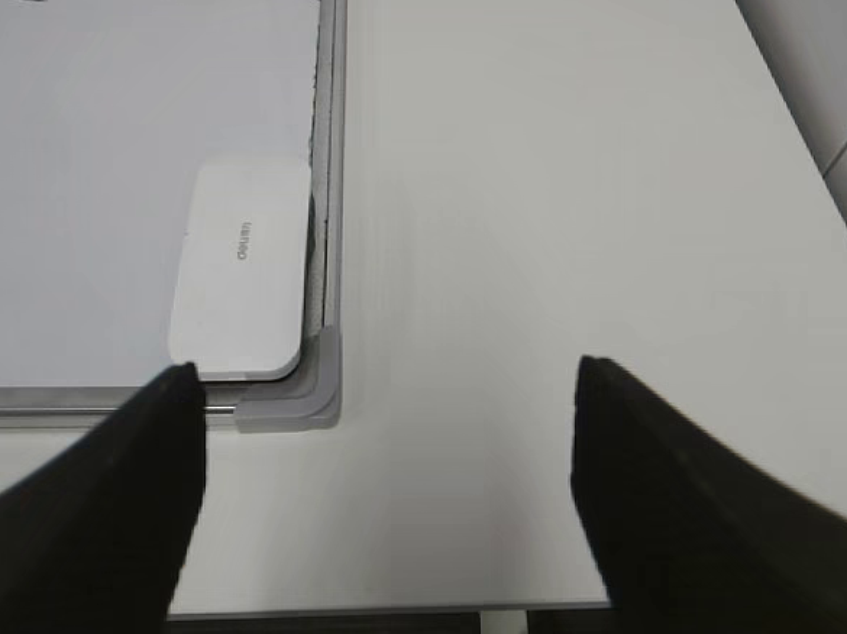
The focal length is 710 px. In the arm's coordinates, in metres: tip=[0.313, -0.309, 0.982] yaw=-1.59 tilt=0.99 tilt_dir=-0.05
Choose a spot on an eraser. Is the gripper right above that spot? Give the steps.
Eraser: pixel (241, 267)
Spot straight below the gripper: (362, 586)
Error right in the picture ≈ -0.059 m
Error up in the picture ≈ 0.138 m
Picture right, in the arm's axes = (cos(yaw), sin(yaw)) = (cos(-1.59), sin(-1.59)) = (-0.019, -1.000)
Picture up, in the arm's axes = (-sin(yaw), cos(yaw)) = (1.000, -0.019)
Move = error right · picture right + error up · picture up = -0.059 · (-0.019, -1.000) + 0.138 · (1.000, -0.019) = (0.139, 0.056) m
New position = tip + move = (0.313, -0.309) + (0.139, 0.056) = (0.452, -0.253) m
Length of the move = √(0.139² + 0.056²) = 0.150 m
Lined up (within 0.02 m)? 0.150 ≥ 0.02, so no
